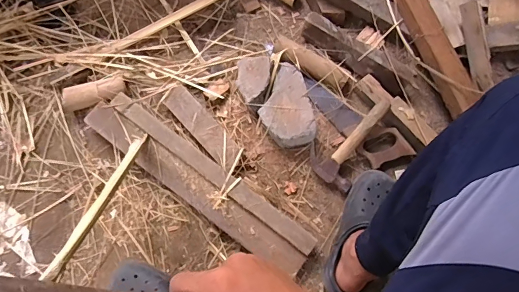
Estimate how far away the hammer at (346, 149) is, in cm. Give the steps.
Edges: (385, 99), (339, 190)
True span parallel to the image plane ≈ 21.8 cm
Span in pixels = √((385 - 339)² + (190 - 99)²) = 102 px
Focal length ≈ 390 px
Distance from the camera = focal length × true span / span in pixels = 390 × 21.8 / 102 = 83.4 cm
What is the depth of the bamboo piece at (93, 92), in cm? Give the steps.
Edges: (61, 101), (125, 86)
True span parallel to the image plane ≈ 14.8 cm
Span in pixels = √((125 - 61)² + (101 - 86)²) = 66 px
Distance from the camera = focal length × true span / span in pixels = 390 × 14.8 / 66 = 87.5 cm
